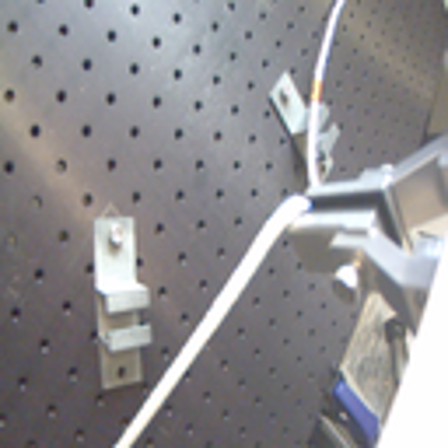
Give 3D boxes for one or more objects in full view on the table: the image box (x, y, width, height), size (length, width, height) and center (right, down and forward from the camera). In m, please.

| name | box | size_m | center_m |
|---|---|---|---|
| silver metal bracket | [94, 217, 56, 171] | [0.088, 0.034, 0.028] | [-0.065, 0.041, 0.232] |

